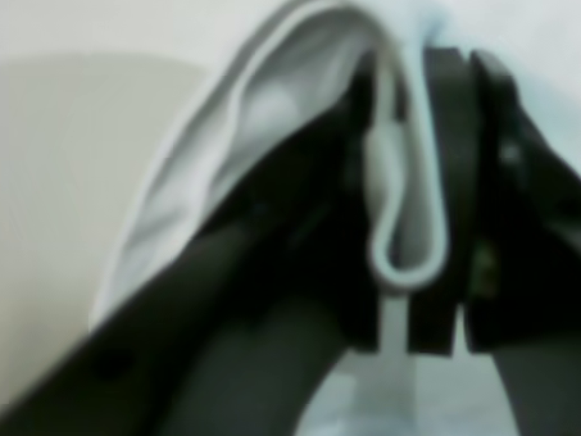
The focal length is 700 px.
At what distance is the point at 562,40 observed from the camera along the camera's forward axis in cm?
18.2

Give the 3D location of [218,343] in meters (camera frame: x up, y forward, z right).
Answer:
(-0.012, 0.071, -0.006)

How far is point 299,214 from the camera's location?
86 mm

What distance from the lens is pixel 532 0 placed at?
0.181m

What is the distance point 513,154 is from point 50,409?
6.0 centimetres

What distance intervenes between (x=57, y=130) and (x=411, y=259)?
11.7 cm

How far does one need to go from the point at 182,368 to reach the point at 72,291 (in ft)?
0.425

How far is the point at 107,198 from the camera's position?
0.189 meters

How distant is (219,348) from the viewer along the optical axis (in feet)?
0.233

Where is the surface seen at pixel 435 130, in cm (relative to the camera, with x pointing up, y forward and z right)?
(1.2, 9.6, 2.0)

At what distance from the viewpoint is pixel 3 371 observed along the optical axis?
18.5 centimetres

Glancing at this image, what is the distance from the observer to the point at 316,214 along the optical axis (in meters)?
0.087

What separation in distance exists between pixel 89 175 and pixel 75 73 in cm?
2.5

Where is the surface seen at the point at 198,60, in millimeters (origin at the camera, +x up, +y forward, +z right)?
(43, 193, -24)

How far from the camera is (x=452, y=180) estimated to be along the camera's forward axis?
95mm

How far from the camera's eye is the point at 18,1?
0.589ft
